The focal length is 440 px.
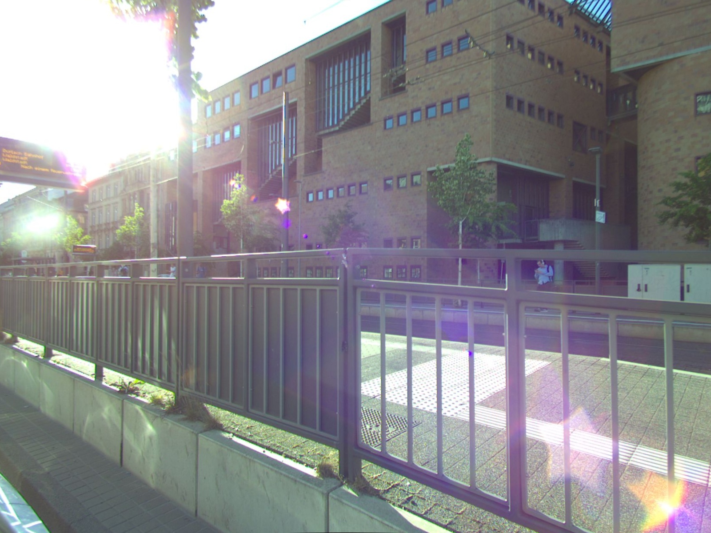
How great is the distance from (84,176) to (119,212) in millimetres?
62318

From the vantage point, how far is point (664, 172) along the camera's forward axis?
24.8 m

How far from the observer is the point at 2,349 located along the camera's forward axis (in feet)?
17.2

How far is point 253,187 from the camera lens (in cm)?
4478

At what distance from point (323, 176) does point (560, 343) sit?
99.4ft

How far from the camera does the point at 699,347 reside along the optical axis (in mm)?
8445

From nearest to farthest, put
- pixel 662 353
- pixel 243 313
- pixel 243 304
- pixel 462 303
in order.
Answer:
1. pixel 662 353
2. pixel 462 303
3. pixel 243 313
4. pixel 243 304

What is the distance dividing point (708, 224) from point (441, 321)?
1443cm

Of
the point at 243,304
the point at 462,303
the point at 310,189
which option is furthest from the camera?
the point at 310,189

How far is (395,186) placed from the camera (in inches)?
1270

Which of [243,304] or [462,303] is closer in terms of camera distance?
[462,303]

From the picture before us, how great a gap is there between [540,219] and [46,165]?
31.4m

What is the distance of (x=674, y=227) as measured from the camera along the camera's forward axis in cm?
2071

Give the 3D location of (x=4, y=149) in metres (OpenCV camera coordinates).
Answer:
(-6.55, -2.11, 8.14)

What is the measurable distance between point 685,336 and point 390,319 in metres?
7.19

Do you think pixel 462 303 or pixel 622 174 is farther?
pixel 622 174

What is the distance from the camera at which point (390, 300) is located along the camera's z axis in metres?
17.3

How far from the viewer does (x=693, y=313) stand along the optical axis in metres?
11.2

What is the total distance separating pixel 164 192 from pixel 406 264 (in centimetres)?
3782

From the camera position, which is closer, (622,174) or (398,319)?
(398,319)

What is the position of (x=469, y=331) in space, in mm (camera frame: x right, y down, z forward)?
(2818, 1553, 11036)

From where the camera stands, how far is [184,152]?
3.10m

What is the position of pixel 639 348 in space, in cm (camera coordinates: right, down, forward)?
(512, 144, 809)
